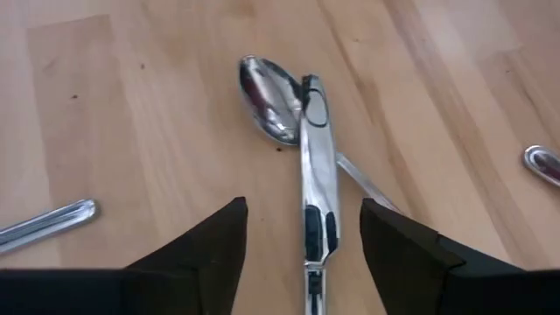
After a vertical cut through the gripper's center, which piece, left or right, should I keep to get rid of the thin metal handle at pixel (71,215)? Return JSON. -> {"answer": "right"}
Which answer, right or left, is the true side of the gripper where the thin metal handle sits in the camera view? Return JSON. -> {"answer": "left"}
